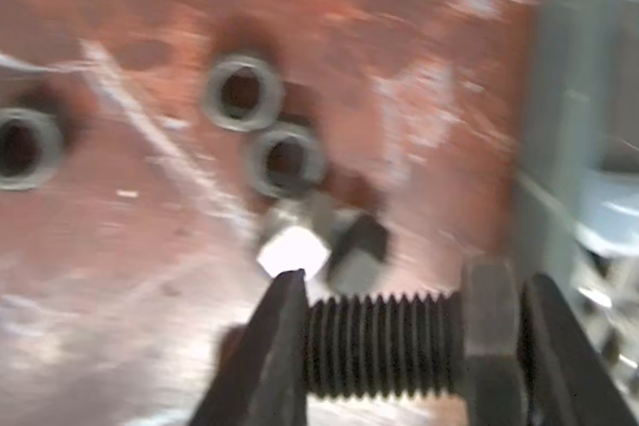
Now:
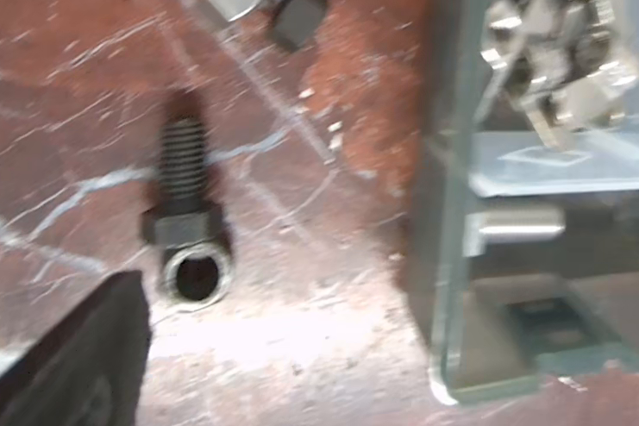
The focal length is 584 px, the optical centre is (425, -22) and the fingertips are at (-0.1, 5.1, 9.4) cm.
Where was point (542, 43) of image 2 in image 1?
[634, 308]
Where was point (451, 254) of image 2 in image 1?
out of view
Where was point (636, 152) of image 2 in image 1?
out of view
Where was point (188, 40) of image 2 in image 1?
[243, 275]
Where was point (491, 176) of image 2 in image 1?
out of view
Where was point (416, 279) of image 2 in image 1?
out of view
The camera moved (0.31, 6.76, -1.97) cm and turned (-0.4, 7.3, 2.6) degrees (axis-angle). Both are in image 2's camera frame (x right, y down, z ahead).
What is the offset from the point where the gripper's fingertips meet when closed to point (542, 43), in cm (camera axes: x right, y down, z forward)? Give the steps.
Same point in image 1: (634, 308)
Lens distortion: small
Corrected for the turn = (634, 308) rotated by (0.4, -7.3, -2.6) degrees = (567, 283)
Parallax in y = 283 - 43 = 240 px
Pixels from centre = 283 - (-22) = 305 px
Depth = (focal length * move down - pixels from centre * move ahead) / parallax = (584 * 6.76 - 305 * (-1.97)) / 240 = (3947.84 - (-600.85)) / 240 = 4548.69 / 240 = 19.0 cm
Right of the camera = (x - centre x) * depth / focal length = (542 - 425) * 19.0 / 584 = 3.8 cm
Down from the camera = (y - centre y) * depth / focal length = (43 - (-22)) * 19.0 / 584 = 2.1 cm
Offset = (right, down, depth) - fingertips = (3.8, 2.1, 19.0) - (-0.1, 5.1, 9.4) = (3.9, -3.0, 9.6) cm
Is that point where the fingertips would close? no
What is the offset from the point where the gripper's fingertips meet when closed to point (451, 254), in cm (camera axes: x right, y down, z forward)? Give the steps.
Same point in image 1: out of view, so can't triangulate
Estimated depth: about 17.5 cm
Right of the camera: about 0.8 cm
Down from the camera: about 7.8 cm
Offset = (right, down, depth) - fingertips = (0.8, 7.8, 17.5) - (-0.1, 5.1, 9.4) = (0.9, 2.7, 8.1) cm
Is that point where the fingertips would close? no
